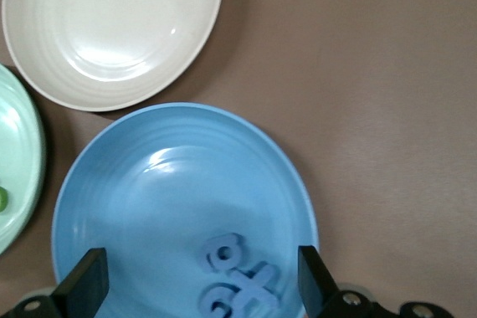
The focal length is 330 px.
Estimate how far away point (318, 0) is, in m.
0.252
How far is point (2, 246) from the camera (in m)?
0.253
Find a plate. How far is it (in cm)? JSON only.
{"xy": [176, 177], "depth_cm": 25.5}
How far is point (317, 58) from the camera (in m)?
0.247
